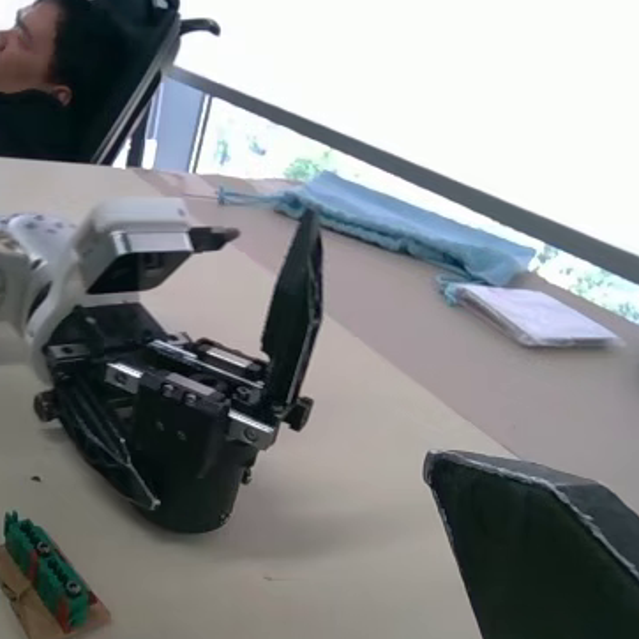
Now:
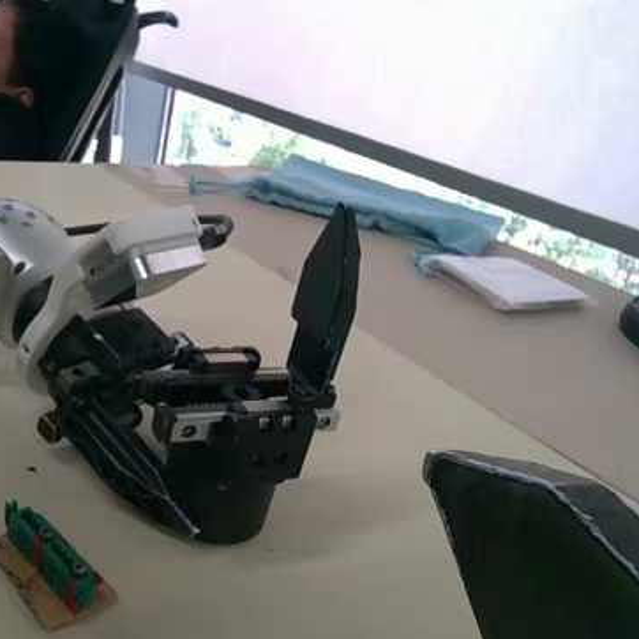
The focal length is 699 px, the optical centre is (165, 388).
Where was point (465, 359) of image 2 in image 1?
[484, 393]
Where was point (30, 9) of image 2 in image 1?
[74, 8]
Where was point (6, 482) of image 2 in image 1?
[7, 490]
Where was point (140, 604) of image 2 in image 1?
[133, 627]
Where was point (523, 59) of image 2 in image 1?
[567, 89]
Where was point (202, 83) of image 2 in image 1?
[238, 92]
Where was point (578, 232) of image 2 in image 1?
[608, 267]
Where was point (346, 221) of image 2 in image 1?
moved
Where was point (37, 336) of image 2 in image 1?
moved
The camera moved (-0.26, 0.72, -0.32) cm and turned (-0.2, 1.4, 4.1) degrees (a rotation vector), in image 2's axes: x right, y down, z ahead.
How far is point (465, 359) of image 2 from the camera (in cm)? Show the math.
Same point in image 1: (484, 393)
Lens distortion: small
With the camera's turn undone = (484, 393) rotated by (0.2, -1.4, -4.1) degrees = (463, 369)
Disparity in y = 369 - 359 = 10 px
Pixels from centre = 369 - 388 = -19 px
Depth = (focal length · move down - pixels from centre · move ahead) / disparity = (699 · 0.72 - (-19) · (-0.32)) / 10 = (503.28 - 6.08) / 10 = 497.2 / 10 = 49.7 cm
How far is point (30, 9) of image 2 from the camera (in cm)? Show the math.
Same point in image 1: (74, 8)
Lens distortion: small
With the camera's turn undone = (74, 8) rotated by (0.2, -1.4, -4.1) degrees = (29, 11)
Disparity in y = 11 - 9 = 2 px, too small to triangulate
Depth ≈ 120.5 cm
